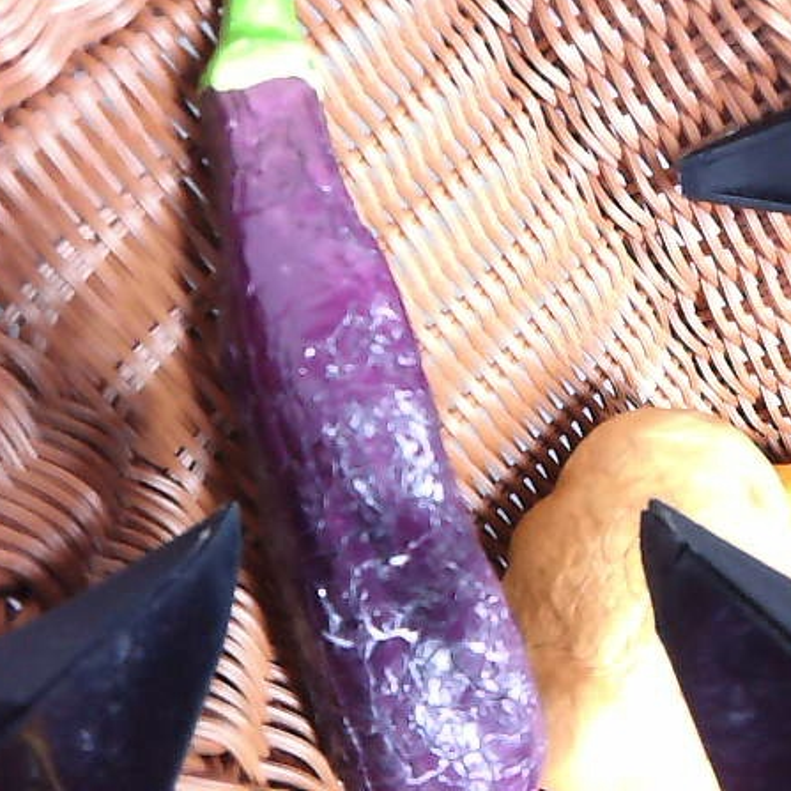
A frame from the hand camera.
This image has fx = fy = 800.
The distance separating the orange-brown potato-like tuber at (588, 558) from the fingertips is 3.1 cm.
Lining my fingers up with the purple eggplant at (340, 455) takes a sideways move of 1.4 cm left.
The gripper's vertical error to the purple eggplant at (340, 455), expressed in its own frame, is 2.0 cm up.
